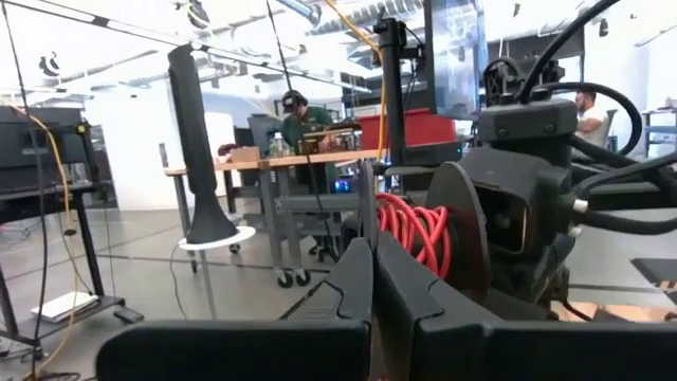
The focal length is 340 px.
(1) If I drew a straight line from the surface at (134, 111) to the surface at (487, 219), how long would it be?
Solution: around 20.5 ft
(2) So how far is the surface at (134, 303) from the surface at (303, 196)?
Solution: around 5.1 ft
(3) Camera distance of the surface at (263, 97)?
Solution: around 17.9 ft
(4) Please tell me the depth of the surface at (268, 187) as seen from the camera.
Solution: around 8.4 ft
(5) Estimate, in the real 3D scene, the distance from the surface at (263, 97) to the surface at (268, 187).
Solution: around 10.9 ft
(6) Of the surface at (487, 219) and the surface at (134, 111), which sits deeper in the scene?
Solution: the surface at (134, 111)
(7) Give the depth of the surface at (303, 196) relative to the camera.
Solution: around 8.5 ft
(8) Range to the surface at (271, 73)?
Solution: around 17.9 ft
